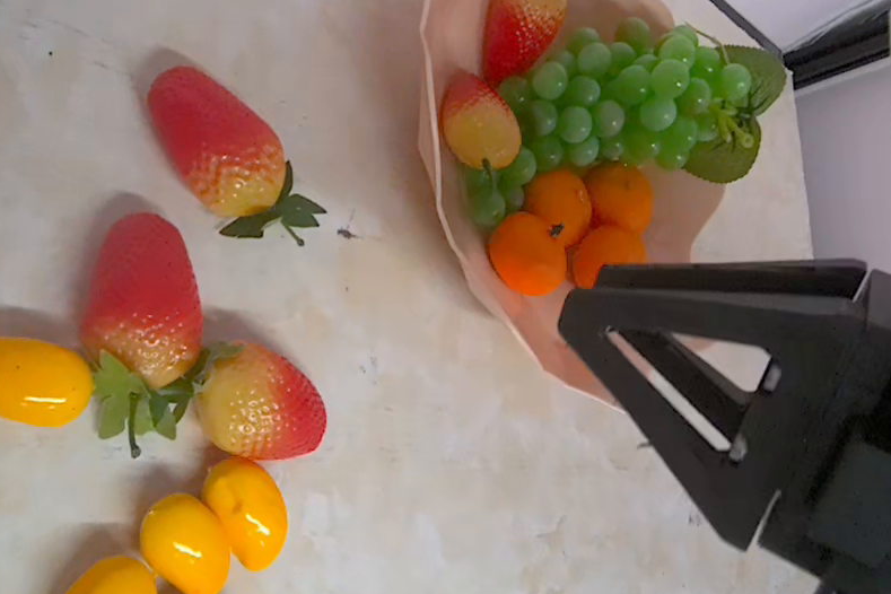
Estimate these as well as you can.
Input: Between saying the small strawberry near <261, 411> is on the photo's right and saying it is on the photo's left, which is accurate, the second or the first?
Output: the second
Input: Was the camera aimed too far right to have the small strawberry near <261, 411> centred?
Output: yes
